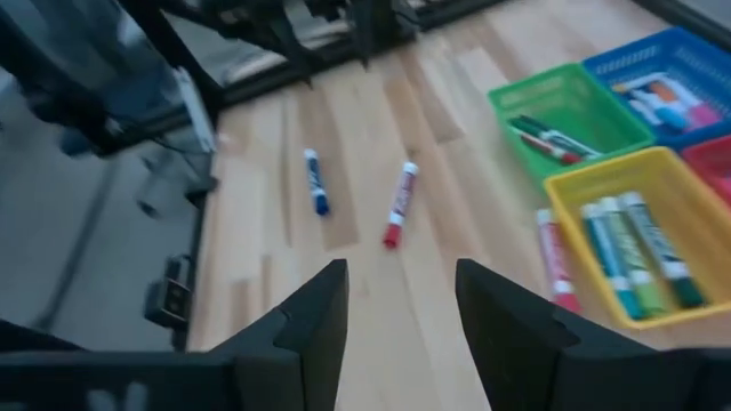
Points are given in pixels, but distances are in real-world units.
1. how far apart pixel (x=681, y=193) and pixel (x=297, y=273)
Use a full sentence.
The distance separating pixel (x=681, y=193) and pixel (x=297, y=273) is roughly 39.9 centimetres.
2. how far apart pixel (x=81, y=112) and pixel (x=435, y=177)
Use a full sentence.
The distance separating pixel (x=81, y=112) and pixel (x=435, y=177) is roughly 67.8 centimetres.
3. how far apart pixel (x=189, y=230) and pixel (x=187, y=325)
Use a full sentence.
The distance separating pixel (x=189, y=230) and pixel (x=187, y=325) is roughly 16.5 centimetres.
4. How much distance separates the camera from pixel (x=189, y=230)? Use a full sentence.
Measured from the camera, pixel (x=189, y=230) is 56.2 centimetres away.
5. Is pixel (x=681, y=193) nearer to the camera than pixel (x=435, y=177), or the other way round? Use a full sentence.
Pixel (x=435, y=177) and pixel (x=681, y=193) differ in depth, and the closer of them is pixel (x=681, y=193).
